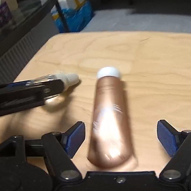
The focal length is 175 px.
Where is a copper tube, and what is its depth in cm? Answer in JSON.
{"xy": [110, 119], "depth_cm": 18.1}
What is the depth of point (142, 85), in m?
0.24
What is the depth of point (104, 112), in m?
0.18
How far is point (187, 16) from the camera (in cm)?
107.8
